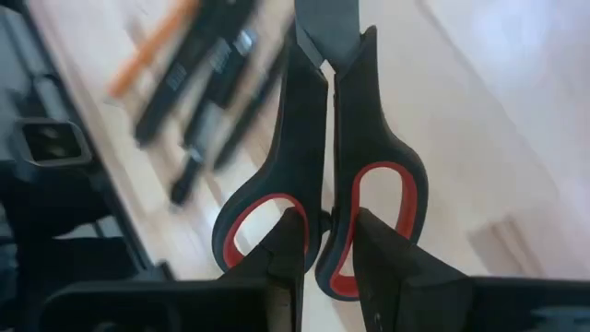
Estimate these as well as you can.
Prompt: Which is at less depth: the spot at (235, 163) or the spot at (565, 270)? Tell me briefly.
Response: I'd say the spot at (565, 270).

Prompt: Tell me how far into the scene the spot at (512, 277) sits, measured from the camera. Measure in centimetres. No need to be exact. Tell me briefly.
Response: It's roughly 15 centimeters from the lens.

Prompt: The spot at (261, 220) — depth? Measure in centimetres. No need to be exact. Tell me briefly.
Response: Close to 21 centimeters.

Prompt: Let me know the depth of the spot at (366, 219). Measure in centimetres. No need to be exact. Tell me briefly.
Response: Approximately 9 centimeters.

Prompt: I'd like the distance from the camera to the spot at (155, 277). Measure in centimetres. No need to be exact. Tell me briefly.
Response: Approximately 25 centimeters.

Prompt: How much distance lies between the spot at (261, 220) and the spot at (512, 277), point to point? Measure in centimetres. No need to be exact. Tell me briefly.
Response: Best guess: 14 centimeters.

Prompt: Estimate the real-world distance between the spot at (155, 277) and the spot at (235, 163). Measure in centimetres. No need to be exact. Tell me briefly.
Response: roughly 13 centimeters

